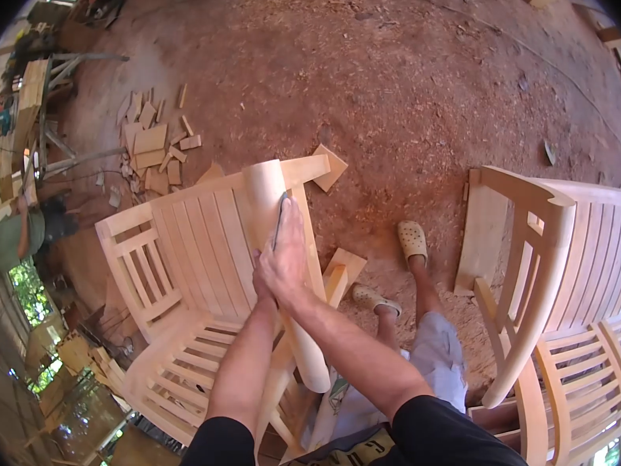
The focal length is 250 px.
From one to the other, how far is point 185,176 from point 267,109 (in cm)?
67.1

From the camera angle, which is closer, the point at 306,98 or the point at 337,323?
the point at 337,323

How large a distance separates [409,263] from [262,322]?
77.3 centimetres

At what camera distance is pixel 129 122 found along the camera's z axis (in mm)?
1201

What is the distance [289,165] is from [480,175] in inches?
31.22

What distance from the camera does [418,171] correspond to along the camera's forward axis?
931mm

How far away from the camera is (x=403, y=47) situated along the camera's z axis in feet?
2.478

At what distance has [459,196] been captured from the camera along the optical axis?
2.950 feet

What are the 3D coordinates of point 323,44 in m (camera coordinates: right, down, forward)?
(0.057, -0.829, 0.838)

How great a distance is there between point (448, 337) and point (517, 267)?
0.310 metres

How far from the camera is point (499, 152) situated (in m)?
0.769

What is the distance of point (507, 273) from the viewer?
1.991 feet

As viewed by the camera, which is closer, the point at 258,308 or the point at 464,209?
the point at 258,308

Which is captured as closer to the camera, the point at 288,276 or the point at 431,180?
the point at 288,276

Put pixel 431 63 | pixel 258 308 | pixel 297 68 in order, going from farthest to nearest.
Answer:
1. pixel 297 68
2. pixel 431 63
3. pixel 258 308

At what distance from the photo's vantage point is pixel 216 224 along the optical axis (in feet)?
2.683

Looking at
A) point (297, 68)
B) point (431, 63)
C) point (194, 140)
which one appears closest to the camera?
point (431, 63)

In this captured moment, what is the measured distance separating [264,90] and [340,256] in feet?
2.870

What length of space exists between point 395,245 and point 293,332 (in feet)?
2.332

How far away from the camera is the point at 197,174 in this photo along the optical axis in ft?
4.221

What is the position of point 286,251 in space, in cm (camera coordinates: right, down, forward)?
(-3.8, 3.0, 38.3)

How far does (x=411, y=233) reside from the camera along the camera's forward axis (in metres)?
0.991

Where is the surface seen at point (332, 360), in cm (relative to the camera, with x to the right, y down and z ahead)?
(3.5, 20.2, 34.9)
